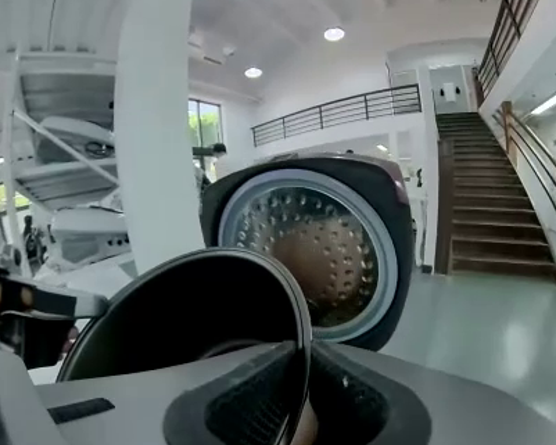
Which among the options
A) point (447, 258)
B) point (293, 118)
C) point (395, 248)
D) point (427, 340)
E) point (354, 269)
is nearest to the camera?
point (395, 248)

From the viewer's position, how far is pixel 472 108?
3457 millimetres

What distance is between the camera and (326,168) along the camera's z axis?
0.185 m

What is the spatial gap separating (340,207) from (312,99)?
6.532m

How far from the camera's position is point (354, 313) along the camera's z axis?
226 mm

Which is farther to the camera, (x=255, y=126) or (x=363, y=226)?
(x=255, y=126)

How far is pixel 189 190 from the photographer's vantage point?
805mm

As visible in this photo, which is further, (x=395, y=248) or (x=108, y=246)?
(x=108, y=246)

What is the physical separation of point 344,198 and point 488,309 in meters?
1.874

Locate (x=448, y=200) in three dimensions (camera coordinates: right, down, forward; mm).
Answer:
(1541, -233, 1544)

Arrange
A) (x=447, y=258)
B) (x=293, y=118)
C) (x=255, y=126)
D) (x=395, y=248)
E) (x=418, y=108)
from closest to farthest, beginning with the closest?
(x=395, y=248), (x=447, y=258), (x=418, y=108), (x=293, y=118), (x=255, y=126)

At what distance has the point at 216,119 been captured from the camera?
6698 millimetres

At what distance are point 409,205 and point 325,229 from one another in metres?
0.088

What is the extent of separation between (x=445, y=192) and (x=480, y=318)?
3.690ft

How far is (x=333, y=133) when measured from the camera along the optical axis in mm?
5578

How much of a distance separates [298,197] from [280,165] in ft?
0.123

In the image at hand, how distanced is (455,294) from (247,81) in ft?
25.081

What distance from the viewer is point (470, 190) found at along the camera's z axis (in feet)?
6.960

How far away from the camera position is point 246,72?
19.326 ft

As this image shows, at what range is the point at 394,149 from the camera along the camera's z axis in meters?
4.593

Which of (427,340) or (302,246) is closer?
(302,246)

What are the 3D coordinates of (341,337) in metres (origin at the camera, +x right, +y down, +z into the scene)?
(0.080, 0.148, 0.236)

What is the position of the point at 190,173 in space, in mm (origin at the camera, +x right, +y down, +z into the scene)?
(-348, -195, 808)
